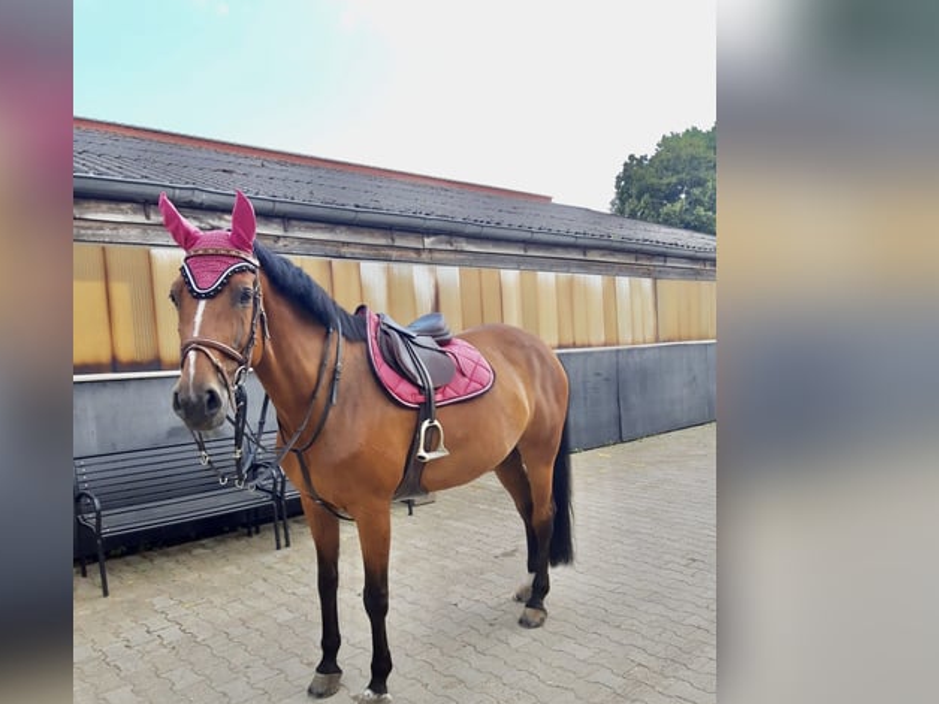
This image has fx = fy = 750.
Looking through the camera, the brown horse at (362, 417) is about 3.23 metres away.
